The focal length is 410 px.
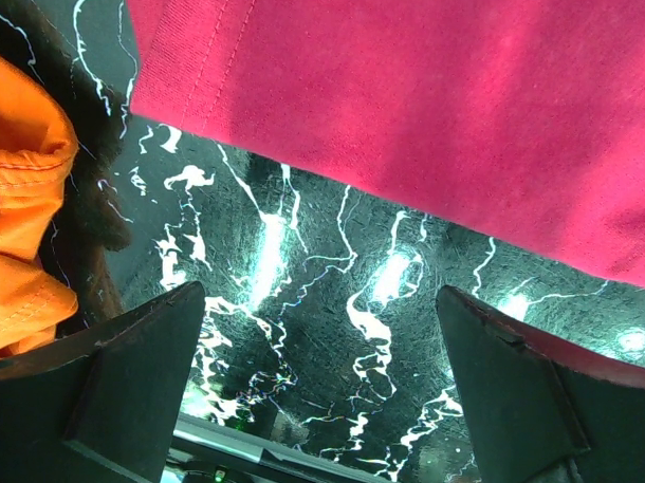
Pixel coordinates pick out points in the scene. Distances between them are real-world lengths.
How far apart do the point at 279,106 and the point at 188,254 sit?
3.80 inches

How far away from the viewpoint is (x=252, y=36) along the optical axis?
111 mm

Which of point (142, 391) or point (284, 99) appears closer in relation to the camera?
point (142, 391)

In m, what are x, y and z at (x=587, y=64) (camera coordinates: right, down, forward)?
(0.066, -0.044, 0.101)

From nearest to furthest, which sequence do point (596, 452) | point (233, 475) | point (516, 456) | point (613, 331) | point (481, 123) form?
1. point (596, 452)
2. point (516, 456)
3. point (481, 123)
4. point (613, 331)
5. point (233, 475)

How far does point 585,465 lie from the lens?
6.8 centimetres

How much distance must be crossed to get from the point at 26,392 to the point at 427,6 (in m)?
0.114

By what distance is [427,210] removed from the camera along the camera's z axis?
13.2 cm

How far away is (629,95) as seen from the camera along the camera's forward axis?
103mm

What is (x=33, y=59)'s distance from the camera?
5.54 inches

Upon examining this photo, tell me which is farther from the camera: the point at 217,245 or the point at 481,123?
the point at 217,245

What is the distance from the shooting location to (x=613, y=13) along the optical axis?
0.304 ft

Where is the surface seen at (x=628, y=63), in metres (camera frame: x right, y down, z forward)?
(0.075, -0.043, 0.099)

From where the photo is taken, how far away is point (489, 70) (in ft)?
0.352

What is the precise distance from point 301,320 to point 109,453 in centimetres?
12.4

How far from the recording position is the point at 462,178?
0.124 metres

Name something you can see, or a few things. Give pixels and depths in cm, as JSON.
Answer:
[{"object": "pink hem", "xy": [408, 90], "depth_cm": 11.4}]

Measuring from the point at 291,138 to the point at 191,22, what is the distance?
1.61 inches
